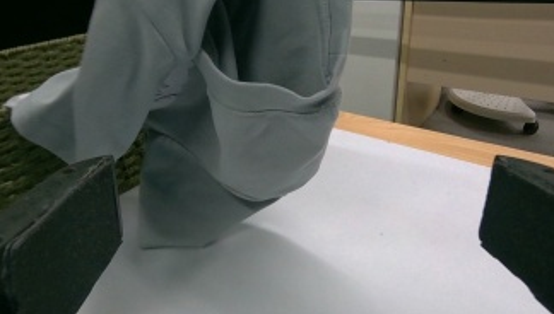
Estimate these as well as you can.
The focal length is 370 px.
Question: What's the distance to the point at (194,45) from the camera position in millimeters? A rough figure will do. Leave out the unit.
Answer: 177

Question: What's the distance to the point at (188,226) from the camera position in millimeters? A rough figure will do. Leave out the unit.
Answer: 300

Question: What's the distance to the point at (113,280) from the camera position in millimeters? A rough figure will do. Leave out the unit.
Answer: 276

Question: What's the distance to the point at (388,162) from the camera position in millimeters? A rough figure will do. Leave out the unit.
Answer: 398

